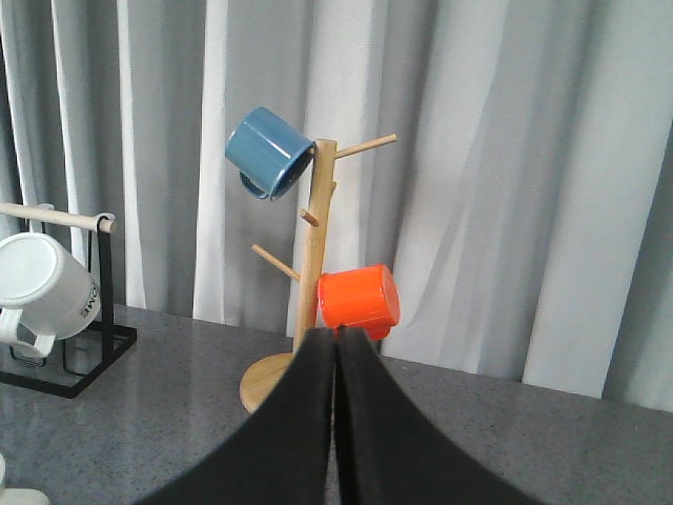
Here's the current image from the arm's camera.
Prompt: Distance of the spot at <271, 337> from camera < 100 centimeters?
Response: Yes

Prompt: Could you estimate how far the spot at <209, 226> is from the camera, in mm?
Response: 686 millimeters

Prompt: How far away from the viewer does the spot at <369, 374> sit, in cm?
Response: 9.0 centimeters

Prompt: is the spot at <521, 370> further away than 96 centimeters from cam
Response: No

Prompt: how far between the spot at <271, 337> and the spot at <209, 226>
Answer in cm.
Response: 17.2 centimeters

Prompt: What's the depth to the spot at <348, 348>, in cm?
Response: 10.0 centimeters

